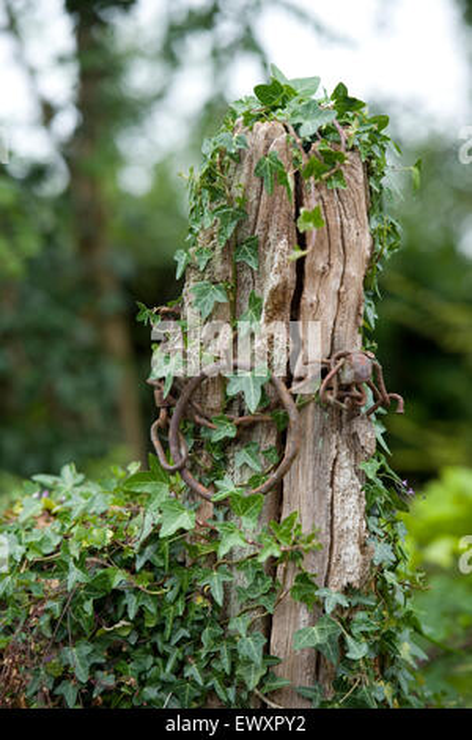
* **the weathered wooden post at pixel (288, 279) to the rusty metal ring at pixel (288, 447) dist (cm):** 16
* **estimated depth of the rusty metal ring at pixel (288, 447) (cm):** 95
* **pixel (343, 477) range from camera (cm):** 98
* **the weathered wooden post at pixel (288, 279) observed depth (cm):** 96
* **camera-to-pixel (370, 556) distance (cm):** 99
* **pixel (310, 175) z-depth (cm):** 93
